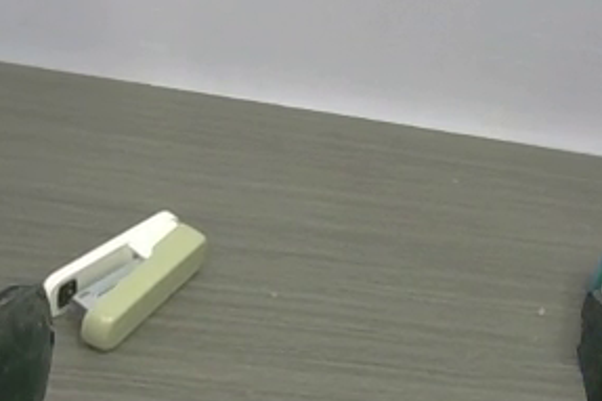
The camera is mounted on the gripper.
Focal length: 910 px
To fit around the stubby white stapler @ column 122, row 280, the fingers should spread 0.05 m.
The z-distance from the camera to the stubby white stapler @ column 122, row 280 is 0.53 m.
